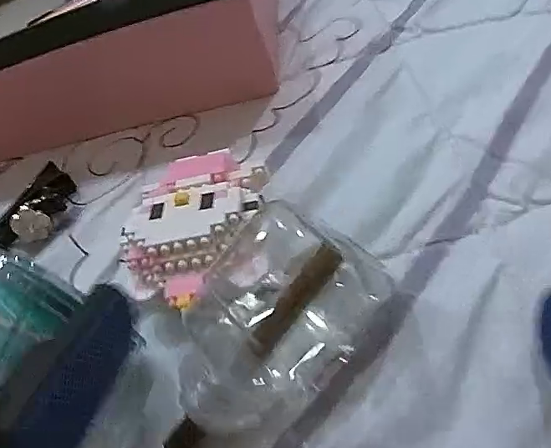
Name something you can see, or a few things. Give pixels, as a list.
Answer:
- clear glass jar (285, 328)
- clear case (9, 320)

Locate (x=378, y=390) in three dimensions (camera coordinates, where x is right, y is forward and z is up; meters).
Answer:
(0.024, 0.120, -0.041)

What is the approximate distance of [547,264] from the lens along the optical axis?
0.408 ft

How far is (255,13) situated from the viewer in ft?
0.57

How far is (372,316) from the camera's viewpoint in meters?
0.13

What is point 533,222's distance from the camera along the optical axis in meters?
0.13

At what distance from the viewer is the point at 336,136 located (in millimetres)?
176

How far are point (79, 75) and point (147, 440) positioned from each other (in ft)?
0.46

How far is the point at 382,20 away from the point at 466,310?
14.1 cm

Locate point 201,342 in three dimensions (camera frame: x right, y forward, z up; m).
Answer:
(-0.019, 0.125, -0.029)

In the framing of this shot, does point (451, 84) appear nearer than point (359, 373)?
No

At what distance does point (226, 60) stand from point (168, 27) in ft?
0.09

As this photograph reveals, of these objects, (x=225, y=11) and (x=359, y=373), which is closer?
(x=359, y=373)

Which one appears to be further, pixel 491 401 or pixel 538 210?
pixel 538 210

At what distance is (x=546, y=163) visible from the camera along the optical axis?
0.14m

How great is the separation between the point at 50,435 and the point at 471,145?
142 millimetres

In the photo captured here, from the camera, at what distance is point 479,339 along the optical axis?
119 mm

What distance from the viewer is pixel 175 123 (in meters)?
0.21
